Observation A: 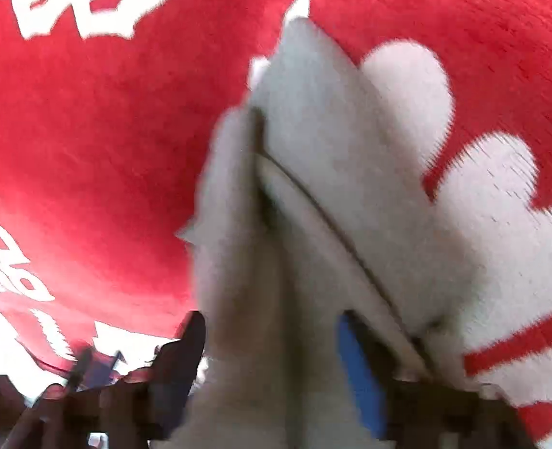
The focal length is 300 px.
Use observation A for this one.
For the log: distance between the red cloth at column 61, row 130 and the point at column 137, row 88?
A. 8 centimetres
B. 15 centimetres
A
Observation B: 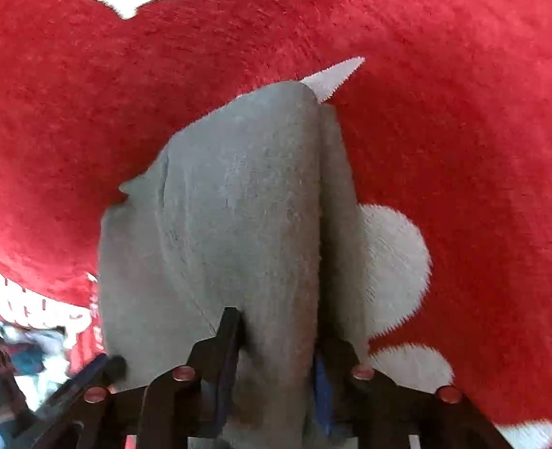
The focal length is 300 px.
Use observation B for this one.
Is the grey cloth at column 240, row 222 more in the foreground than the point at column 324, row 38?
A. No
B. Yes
B
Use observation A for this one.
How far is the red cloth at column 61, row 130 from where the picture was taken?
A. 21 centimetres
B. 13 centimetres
A
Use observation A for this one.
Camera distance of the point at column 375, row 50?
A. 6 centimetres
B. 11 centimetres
B
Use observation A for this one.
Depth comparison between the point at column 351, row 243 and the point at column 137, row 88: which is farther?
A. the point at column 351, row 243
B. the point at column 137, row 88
B
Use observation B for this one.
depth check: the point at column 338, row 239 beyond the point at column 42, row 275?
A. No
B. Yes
A
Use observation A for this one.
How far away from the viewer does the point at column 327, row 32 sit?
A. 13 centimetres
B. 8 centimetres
A
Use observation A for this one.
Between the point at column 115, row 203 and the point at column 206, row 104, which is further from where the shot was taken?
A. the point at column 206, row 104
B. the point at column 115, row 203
B
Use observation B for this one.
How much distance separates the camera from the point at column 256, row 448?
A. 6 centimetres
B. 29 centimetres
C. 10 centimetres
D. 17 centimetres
C
